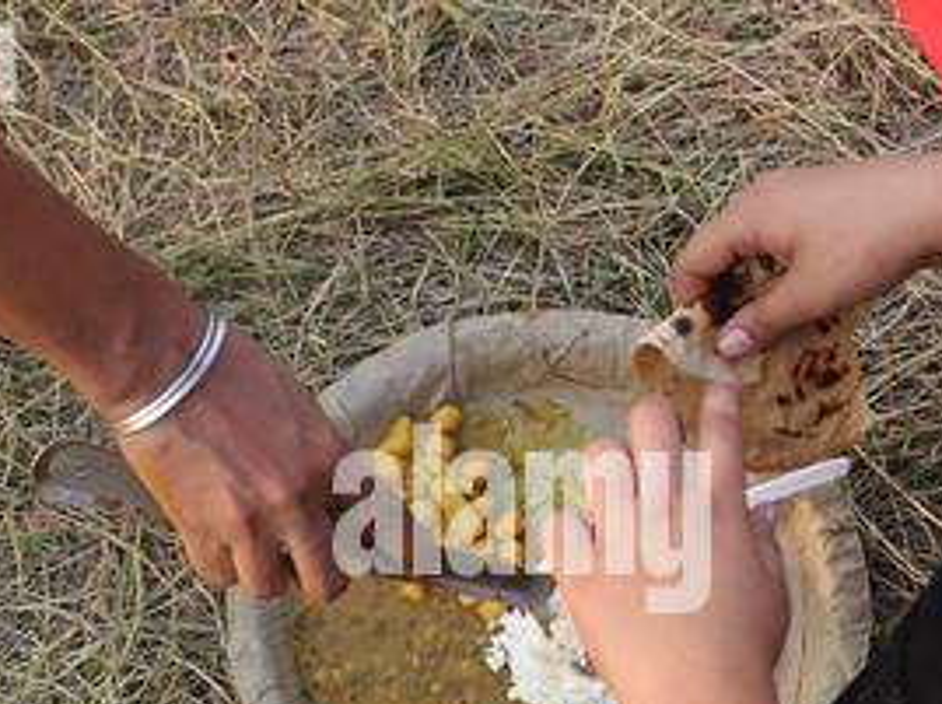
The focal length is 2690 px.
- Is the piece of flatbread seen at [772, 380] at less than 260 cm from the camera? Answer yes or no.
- Yes
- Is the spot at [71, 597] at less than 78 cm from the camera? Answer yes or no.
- No
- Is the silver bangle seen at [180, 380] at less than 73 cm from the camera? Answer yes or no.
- No
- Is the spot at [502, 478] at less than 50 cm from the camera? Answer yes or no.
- No
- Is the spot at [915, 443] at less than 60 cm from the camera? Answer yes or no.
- No
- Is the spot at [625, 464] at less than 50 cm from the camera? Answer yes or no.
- No
